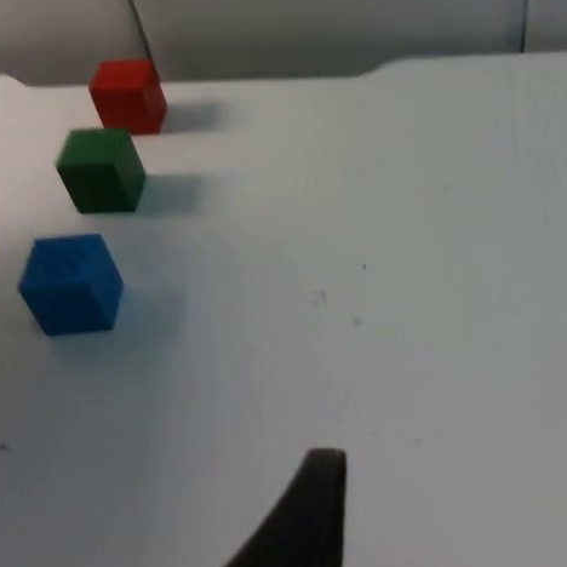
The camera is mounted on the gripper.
The green cube seen at x=101, y=169 measures seven centimetres across.
Comparing the green cube seen at x=101, y=169 and the blue cube seen at x=72, y=284, the more distant object is the green cube.
